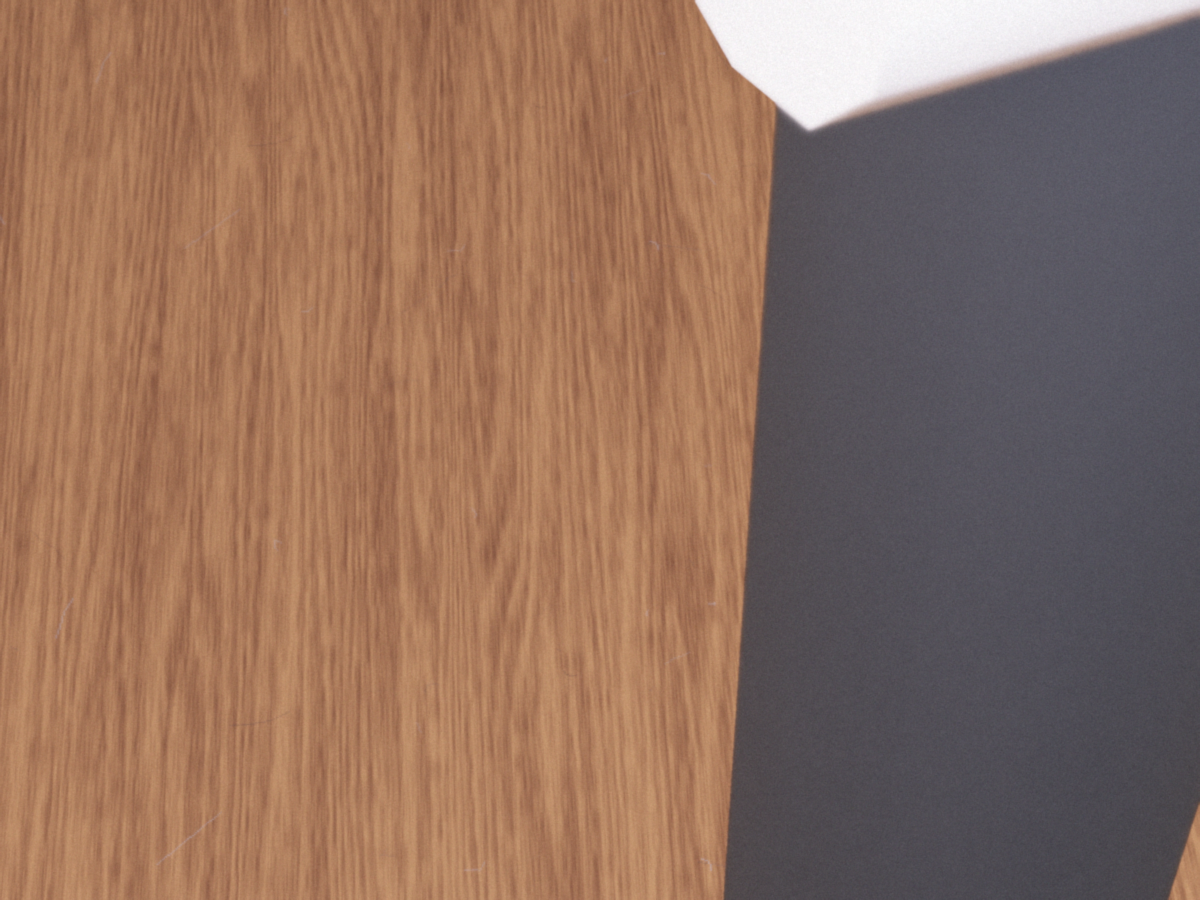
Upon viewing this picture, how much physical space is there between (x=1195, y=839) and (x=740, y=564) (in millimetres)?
168

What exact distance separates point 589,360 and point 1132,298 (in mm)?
746

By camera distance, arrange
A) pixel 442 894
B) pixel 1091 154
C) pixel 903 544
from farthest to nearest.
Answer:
pixel 442 894 > pixel 903 544 > pixel 1091 154

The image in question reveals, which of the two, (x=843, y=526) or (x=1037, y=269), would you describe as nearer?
(x=1037, y=269)

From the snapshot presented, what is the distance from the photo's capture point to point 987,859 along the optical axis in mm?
399

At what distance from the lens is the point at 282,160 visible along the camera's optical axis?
3.643ft

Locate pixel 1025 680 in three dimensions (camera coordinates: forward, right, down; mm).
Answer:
(362, 49, 27)

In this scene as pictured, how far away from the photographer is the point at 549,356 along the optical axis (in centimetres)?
104.9

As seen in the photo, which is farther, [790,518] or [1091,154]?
[790,518]

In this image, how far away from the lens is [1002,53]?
249 mm

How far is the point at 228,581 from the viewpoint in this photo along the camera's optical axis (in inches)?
39.09

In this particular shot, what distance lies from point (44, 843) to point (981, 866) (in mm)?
578

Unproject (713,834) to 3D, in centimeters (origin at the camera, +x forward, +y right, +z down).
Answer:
(92.8, 3.4, 11.4)

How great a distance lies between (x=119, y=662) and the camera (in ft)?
3.196

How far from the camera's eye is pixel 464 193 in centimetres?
109.8

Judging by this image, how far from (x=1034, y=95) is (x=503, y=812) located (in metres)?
0.671

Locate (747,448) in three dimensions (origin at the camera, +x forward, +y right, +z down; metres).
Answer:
(1.021, 0.048, 0.000)

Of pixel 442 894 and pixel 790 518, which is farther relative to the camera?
pixel 442 894

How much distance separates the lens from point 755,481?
38.6 cm

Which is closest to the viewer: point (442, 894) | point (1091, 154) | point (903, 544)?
point (1091, 154)

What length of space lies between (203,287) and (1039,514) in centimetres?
76.3

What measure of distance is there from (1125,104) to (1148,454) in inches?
2.22

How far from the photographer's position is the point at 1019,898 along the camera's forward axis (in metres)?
0.409
